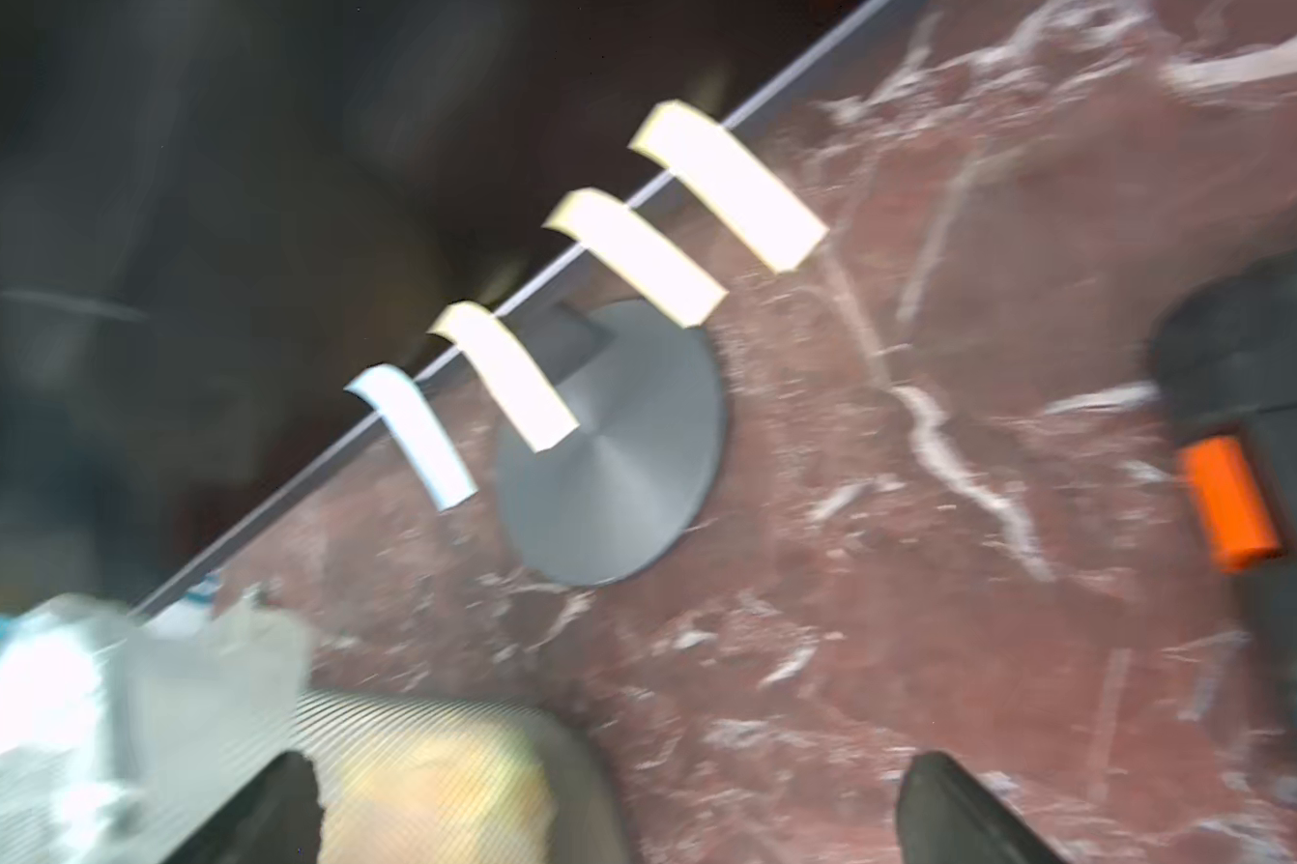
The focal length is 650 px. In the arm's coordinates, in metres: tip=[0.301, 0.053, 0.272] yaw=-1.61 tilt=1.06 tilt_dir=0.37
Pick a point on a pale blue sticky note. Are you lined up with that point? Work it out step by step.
Pale blue sticky note: pixel (386, 388)
Where the gripper would land, going straight down: (957, 773)
Gap right in the image: about -0.187 m
Gap up in the image: about 0.153 m
Image right, in the arm's axes = (cos(yaw), sin(yaw)) = (cos(-1.61), sin(-1.61)) = (-0.039, -0.999)
Image up, in the arm's axes = (-sin(yaw), cos(yaw)) = (0.999, -0.039)
Move = gap right * image right + gap up * image up = -0.187 * (-0.039, -0.999) + 0.153 * (0.999, -0.039) = (0.160, 0.181) m
Target = tip + move = (0.301, 0.053) + (0.160, 0.181) = (0.461, 0.234) m
Distance to move = sqrt(0.160^2 + 0.181^2) = 0.242 m
Lined up (within 0.02 m)? 0.242 >= 0.02, so no
